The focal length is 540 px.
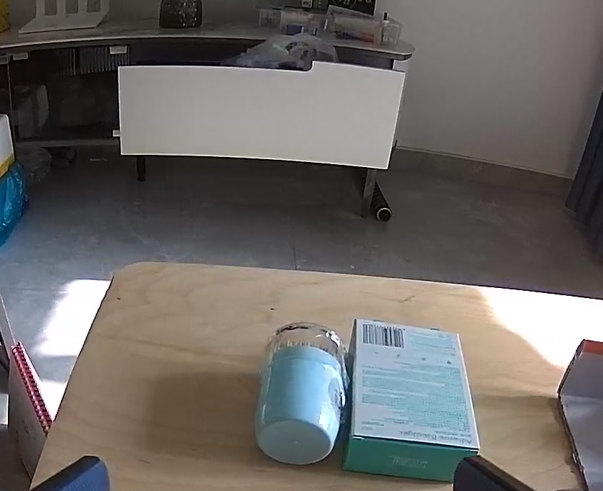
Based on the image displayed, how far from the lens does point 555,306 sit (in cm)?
42.6

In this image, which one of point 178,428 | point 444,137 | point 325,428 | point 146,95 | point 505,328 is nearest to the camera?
point 325,428

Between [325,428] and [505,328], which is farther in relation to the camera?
[505,328]

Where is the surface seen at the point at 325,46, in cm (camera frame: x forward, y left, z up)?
(109.8, -5.3, 42.8)

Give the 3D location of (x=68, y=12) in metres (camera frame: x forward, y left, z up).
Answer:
(1.281, 0.618, 0.663)

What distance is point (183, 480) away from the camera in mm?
246

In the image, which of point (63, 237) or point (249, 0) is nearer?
point (63, 237)

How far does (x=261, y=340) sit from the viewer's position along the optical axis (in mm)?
348

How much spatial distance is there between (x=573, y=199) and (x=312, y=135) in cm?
93.6

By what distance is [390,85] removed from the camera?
1.072 meters

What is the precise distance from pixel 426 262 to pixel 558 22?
2.853ft

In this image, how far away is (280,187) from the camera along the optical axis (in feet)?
4.741

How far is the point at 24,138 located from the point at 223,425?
1187 mm

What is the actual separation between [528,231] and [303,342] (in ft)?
4.321

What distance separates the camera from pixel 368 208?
4.432 ft

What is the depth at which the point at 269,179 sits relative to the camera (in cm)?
148.0

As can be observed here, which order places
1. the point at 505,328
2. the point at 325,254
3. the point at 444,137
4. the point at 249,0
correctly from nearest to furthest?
the point at 505,328, the point at 325,254, the point at 249,0, the point at 444,137

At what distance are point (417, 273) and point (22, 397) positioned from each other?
0.854m

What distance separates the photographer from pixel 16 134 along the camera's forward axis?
1.173 metres

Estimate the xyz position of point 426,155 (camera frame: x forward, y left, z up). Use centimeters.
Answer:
(161.9, -38.2, 28.3)

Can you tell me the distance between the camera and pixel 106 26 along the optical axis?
1.209 metres

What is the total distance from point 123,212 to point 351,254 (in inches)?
21.72

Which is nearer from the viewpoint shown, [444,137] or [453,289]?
[453,289]
